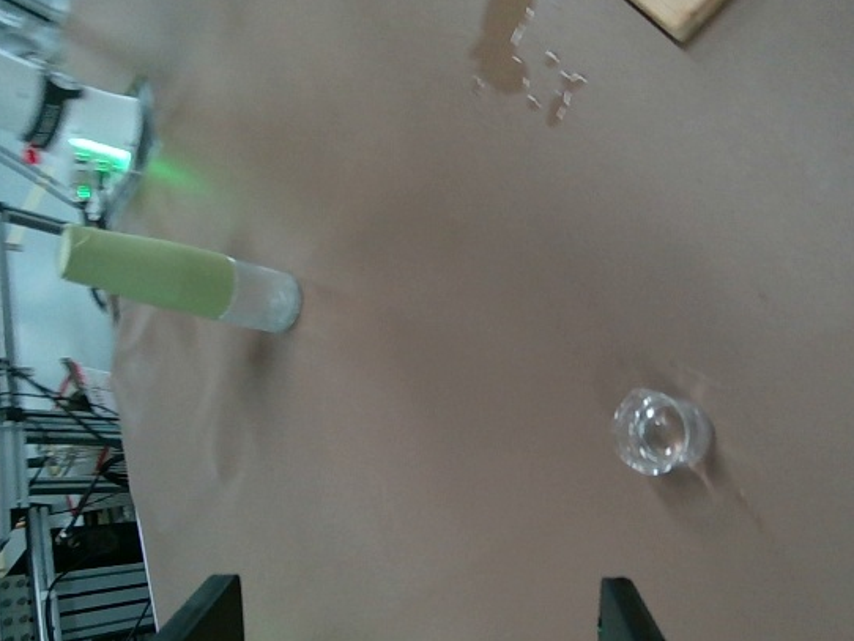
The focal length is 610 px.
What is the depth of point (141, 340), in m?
0.947
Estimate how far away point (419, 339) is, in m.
0.578
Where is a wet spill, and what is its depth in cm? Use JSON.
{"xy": [516, 62], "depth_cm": 54.6}
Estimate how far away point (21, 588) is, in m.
1.326
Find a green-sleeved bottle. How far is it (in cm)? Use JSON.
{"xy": [181, 281], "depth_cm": 60.0}
